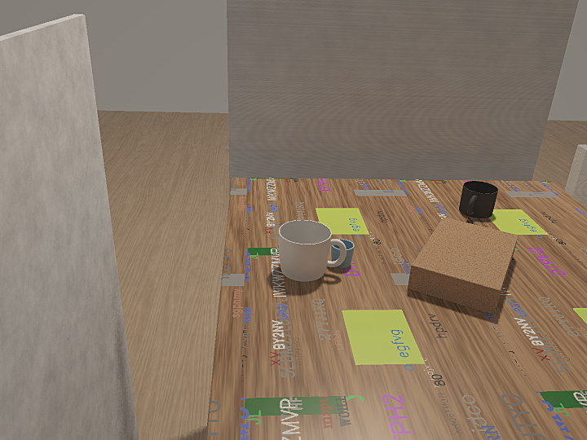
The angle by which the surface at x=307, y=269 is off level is 83 deg.
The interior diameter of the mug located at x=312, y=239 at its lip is 9 cm.
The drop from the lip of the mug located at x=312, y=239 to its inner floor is 7 cm.
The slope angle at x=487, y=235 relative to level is 0 deg.
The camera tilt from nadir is 64 deg.
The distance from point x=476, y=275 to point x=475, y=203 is 32 cm.
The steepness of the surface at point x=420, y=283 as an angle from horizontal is 90 deg.
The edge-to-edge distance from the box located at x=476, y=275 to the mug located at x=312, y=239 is 11 cm.
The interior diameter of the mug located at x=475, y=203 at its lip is 7 cm.
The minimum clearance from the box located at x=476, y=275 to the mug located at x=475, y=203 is 10 cm.
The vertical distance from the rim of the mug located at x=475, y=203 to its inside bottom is 5 cm.
